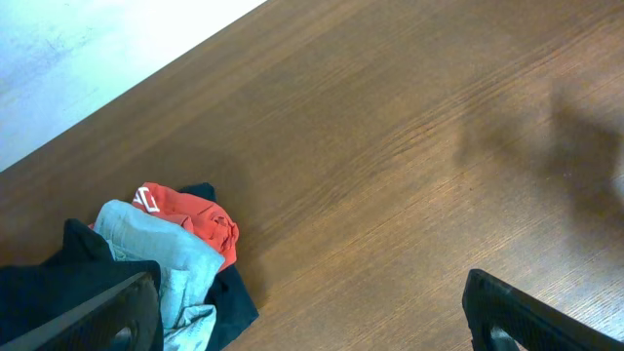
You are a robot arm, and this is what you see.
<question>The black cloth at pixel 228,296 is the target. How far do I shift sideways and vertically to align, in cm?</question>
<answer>10.4 to the left and 23.5 down</answer>
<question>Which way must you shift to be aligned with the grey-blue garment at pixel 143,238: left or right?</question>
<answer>left</answer>
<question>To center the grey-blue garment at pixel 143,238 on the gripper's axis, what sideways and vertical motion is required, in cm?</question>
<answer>19.1 to the left and 14.8 down</answer>
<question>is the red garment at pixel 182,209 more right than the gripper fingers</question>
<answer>no</answer>
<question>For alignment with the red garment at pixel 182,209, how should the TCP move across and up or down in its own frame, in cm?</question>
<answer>18.0 to the left and 16.1 down</answer>
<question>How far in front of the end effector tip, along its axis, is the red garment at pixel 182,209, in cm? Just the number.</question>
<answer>30.1</answer>
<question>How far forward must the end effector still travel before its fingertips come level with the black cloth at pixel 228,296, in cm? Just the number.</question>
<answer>21.5</answer>
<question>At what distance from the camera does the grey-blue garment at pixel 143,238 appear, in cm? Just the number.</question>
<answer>35.6</answer>
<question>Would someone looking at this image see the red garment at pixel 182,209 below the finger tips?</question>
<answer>no</answer>
